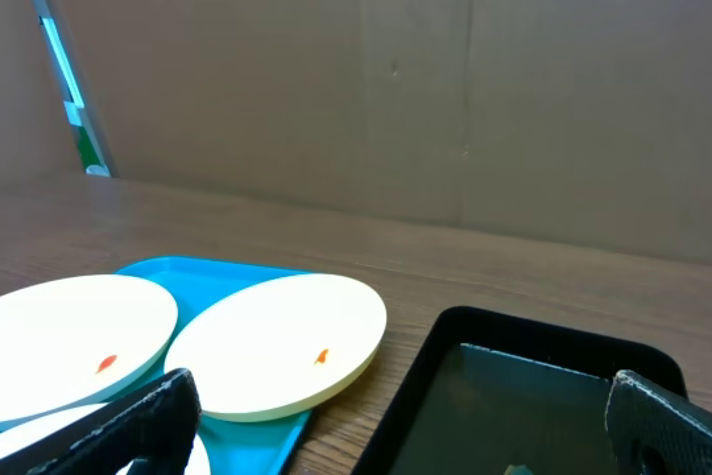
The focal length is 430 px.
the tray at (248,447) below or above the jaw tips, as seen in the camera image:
Below
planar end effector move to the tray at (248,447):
Left by 105 millimeters, then down by 183 millimeters
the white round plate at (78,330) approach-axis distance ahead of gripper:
251 millimeters
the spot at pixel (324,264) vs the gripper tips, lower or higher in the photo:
Higher
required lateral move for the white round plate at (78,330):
Left
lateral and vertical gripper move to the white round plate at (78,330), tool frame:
Left by 304 millimeters, then down by 175 millimeters
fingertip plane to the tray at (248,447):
133 millimeters
